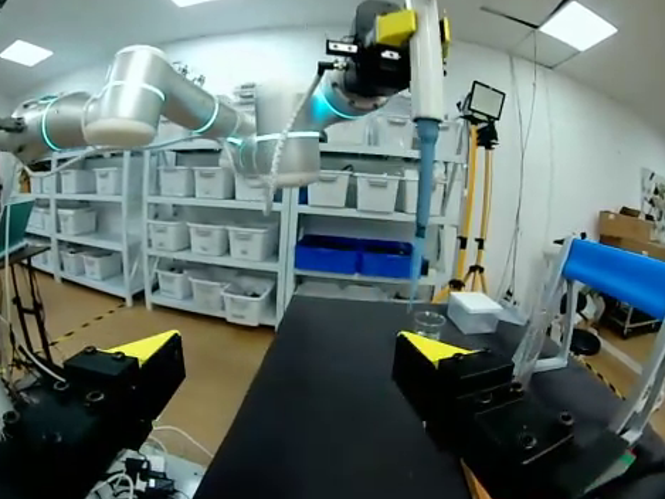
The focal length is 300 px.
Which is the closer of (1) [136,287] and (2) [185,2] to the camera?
(2) [185,2]

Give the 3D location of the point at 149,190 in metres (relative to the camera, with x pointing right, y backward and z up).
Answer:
(-1.439, -2.019, 0.457)

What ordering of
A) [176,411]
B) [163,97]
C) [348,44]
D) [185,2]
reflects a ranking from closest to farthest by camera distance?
[348,44]
[163,97]
[176,411]
[185,2]

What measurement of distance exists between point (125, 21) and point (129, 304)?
8.844ft

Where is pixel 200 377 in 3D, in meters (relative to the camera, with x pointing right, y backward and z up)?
(-0.722, -1.471, -0.746)

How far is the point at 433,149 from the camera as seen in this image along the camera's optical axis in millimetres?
205

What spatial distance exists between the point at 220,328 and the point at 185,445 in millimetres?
1187

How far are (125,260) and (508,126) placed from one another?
11.852 feet

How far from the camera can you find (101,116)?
1.133 ft

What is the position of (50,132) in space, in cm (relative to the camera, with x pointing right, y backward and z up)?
(-53.8, -34.9, 22.2)

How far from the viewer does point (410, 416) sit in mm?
382

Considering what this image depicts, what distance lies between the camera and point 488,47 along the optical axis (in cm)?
213.8

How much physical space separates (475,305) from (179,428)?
1.285 metres

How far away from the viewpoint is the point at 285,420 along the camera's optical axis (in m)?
0.357

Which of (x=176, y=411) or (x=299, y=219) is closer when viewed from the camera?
(x=176, y=411)

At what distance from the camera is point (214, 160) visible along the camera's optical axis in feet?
7.810

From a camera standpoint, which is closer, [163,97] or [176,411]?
[163,97]

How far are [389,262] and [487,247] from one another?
1168 mm

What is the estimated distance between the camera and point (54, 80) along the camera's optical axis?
2.280 metres

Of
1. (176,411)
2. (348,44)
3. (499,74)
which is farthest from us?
(499,74)

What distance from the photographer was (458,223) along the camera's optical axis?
1.898 metres

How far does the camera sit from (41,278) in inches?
84.66

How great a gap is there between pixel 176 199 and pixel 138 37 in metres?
2.004
